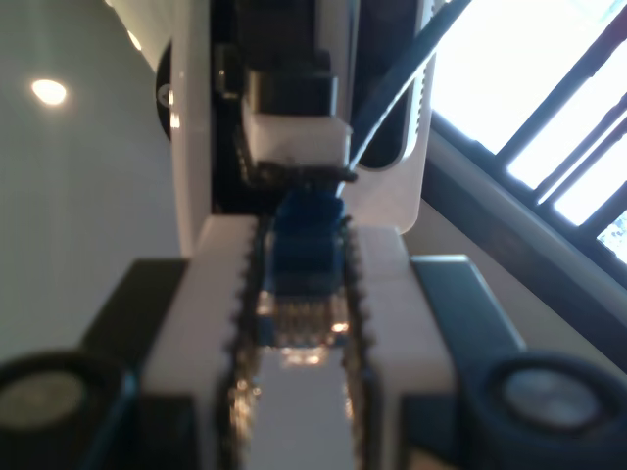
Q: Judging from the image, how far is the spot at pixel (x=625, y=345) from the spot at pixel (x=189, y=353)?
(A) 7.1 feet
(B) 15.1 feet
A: A
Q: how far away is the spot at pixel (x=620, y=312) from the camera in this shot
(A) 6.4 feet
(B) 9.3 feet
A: A
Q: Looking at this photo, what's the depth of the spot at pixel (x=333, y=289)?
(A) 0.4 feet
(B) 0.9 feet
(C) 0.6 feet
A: A
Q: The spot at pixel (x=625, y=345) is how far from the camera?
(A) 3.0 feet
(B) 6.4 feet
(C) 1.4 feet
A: B
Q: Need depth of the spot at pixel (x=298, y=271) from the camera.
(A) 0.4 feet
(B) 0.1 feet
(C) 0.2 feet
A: A
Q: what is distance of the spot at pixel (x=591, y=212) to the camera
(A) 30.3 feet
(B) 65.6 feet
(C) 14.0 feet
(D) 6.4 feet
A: D
